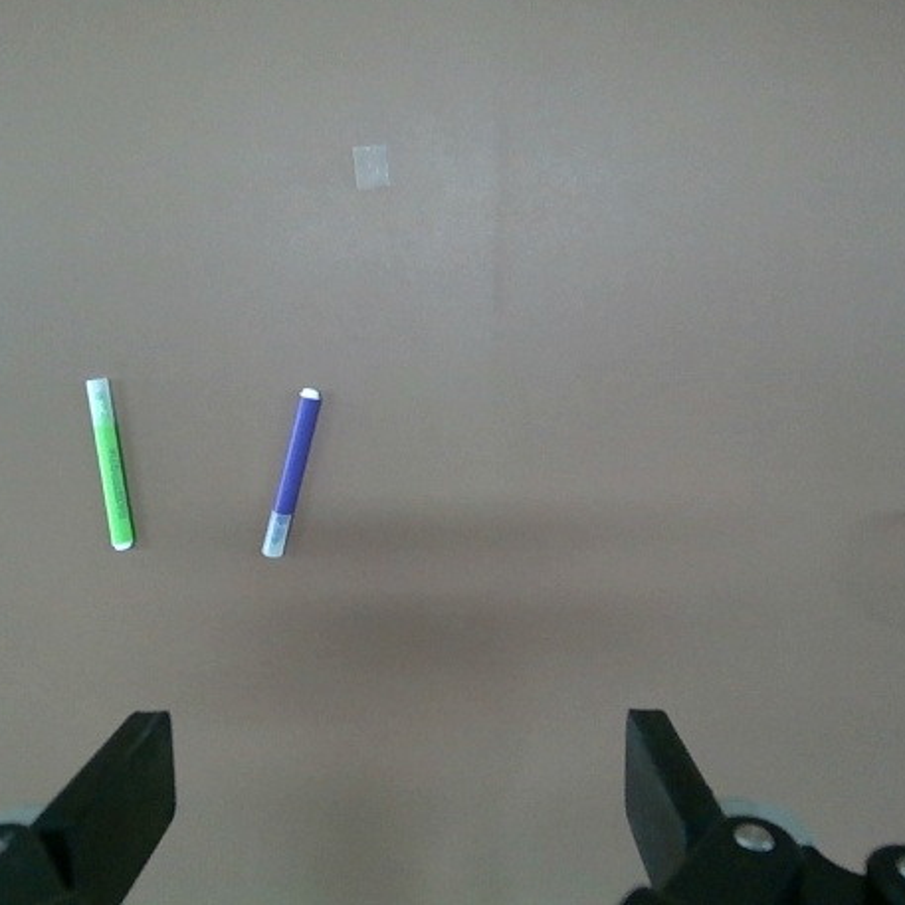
range to the purple pen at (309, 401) from gripper tips = 16.9 inches
